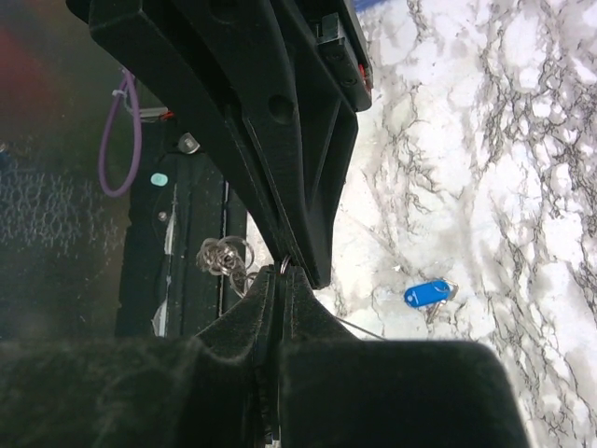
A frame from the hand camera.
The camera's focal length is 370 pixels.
Of the spot at [279, 44] and the blue-headed key located at [427, 294], the one farther from the camera is the blue-headed key located at [427, 294].
The camera depth at the spot at [62, 293] is four hundred fifty millimetres.
As the crow flies, the spot at [458, 261] to the blue-headed key located at [427, 294] is fifty-two millimetres.
The spot at [279, 228] sits one hundred forty-five millimetres from the camera.
Comparing the spot at [458, 261] and the spot at [363, 17], the more distant object is the spot at [363, 17].
The estimated depth of the spot at [353, 159] from the camera is four hundred fifty millimetres.
The range from the camera to the spot at [78, 156] is four hundred ninety-seven millimetres.
